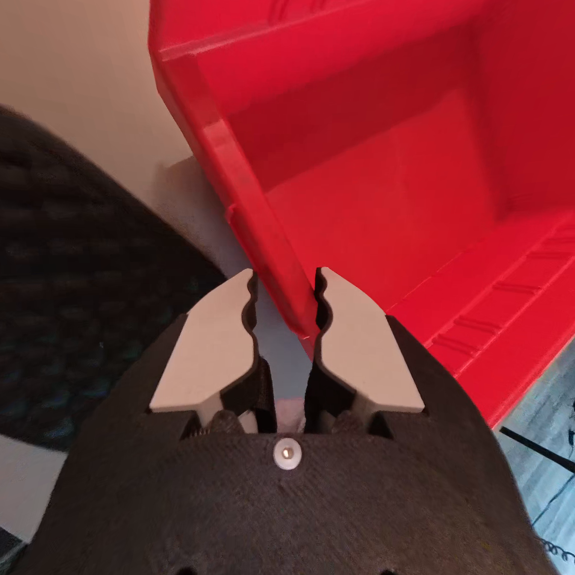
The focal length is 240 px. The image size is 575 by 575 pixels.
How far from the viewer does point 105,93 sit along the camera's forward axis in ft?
0.42

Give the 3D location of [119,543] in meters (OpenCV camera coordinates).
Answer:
(-0.027, 0.041, 0.039)

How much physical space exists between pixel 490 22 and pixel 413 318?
0.24 metres

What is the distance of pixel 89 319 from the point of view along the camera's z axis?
0.12m

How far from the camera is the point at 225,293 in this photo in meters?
0.10

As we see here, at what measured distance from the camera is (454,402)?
0.209 ft

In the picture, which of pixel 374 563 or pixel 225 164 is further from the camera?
pixel 225 164

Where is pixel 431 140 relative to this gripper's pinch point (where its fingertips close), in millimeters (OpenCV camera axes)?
(120, -114, 56)

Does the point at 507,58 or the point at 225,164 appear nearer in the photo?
the point at 225,164

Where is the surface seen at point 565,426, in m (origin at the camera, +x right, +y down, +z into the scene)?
(2.283, 1.146, 1.983)

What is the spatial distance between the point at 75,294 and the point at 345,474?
137 millimetres

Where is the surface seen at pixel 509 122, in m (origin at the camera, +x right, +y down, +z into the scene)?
(0.197, -0.146, 0.214)

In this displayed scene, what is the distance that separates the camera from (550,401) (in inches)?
72.57

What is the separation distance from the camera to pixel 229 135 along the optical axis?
0.10 m

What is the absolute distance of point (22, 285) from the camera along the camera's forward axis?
10.9 cm

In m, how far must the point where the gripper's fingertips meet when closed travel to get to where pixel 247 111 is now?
0.10

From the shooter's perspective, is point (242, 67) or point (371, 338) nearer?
point (371, 338)

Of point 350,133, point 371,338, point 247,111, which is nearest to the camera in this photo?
point 371,338

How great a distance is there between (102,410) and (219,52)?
0.13m

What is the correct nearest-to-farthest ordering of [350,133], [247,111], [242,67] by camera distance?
[242,67] → [247,111] → [350,133]

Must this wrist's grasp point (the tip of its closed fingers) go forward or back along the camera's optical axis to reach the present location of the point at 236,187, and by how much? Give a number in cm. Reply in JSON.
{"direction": "back", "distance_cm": 4.4}

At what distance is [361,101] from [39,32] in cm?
18.0

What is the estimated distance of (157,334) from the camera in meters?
0.13

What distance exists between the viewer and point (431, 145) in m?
0.20

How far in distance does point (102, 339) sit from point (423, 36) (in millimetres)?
296

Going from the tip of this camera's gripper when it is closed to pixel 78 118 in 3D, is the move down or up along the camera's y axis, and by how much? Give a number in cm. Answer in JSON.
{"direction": "up", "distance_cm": 7.9}
